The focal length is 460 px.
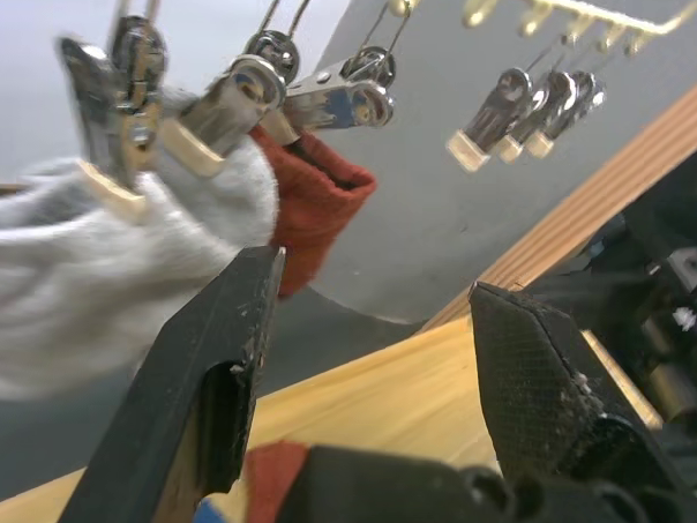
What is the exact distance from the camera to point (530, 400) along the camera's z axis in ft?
0.245

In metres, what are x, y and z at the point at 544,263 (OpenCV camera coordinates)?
(0.279, 0.004, 0.646)

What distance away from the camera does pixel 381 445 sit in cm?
33.1

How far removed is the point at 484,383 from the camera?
0.093m

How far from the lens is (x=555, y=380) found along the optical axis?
7.0cm

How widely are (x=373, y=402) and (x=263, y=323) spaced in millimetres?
300

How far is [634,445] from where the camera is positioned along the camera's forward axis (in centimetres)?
6.1

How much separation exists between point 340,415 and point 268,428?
2.19 inches

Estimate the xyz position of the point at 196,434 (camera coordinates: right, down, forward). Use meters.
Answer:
(-0.020, 0.023, 0.060)

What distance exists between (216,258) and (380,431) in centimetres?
23.2

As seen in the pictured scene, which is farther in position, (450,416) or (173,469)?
(450,416)

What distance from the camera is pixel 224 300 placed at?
0.075 m

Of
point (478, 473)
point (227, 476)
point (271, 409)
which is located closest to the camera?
point (478, 473)

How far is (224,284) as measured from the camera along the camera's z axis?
0.079 m

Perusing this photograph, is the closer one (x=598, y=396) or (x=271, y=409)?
(x=598, y=396)

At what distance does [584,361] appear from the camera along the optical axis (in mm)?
71

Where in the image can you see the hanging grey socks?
(83, 281)

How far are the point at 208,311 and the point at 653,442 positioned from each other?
6.7 centimetres
